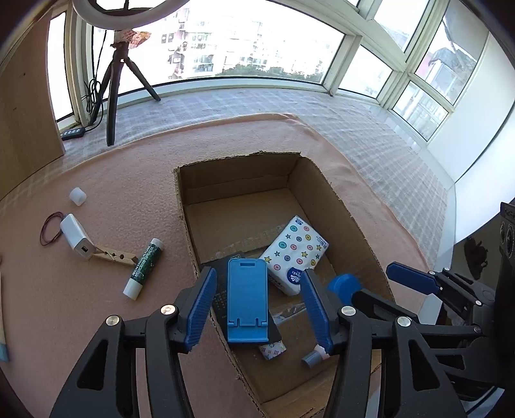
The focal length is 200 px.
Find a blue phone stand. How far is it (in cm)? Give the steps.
Location: (247, 300)
Edge pixels: (227, 300), (267, 300)
Apparent span = 267 − 227 = 40 px
True span ≈ 3.0 cm
Depth = focal length × true span / apparent span = 200 × 3.0 / 40 = 15.0 cm
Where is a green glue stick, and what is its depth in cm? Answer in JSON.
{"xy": [143, 268], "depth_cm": 17.2}
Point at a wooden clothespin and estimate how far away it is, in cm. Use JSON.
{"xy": [114, 255], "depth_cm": 17.4}
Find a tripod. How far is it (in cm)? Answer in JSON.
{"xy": [116, 86], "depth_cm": 22.1}
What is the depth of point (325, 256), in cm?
24.6
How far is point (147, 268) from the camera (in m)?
0.176
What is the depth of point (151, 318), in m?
0.069
